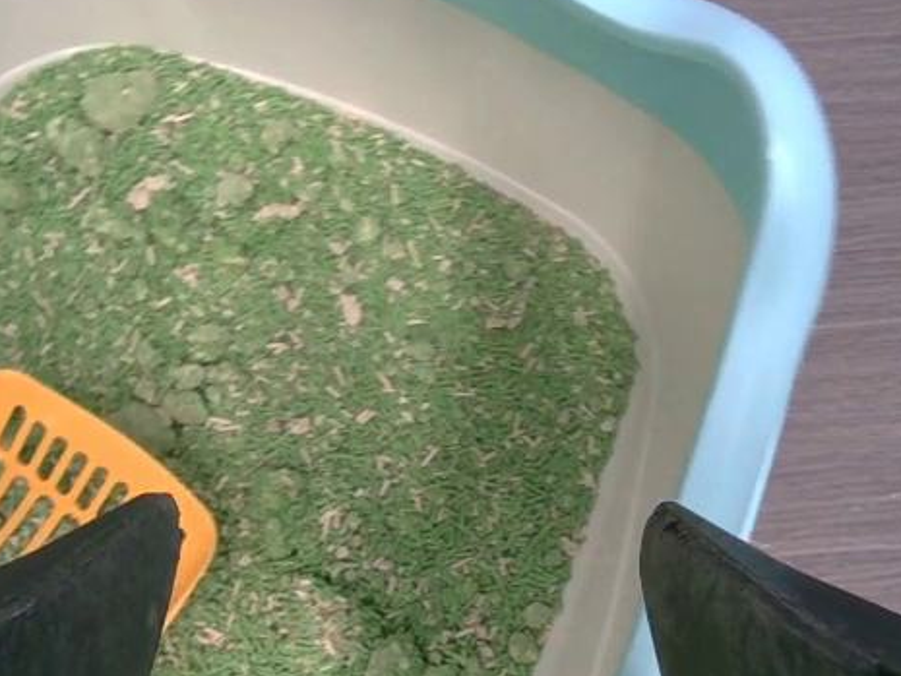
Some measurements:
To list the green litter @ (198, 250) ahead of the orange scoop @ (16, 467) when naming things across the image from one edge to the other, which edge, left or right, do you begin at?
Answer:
right
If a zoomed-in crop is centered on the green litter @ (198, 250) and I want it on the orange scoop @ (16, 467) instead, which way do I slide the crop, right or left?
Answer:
left
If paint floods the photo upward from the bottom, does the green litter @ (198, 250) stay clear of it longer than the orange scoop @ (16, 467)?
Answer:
yes
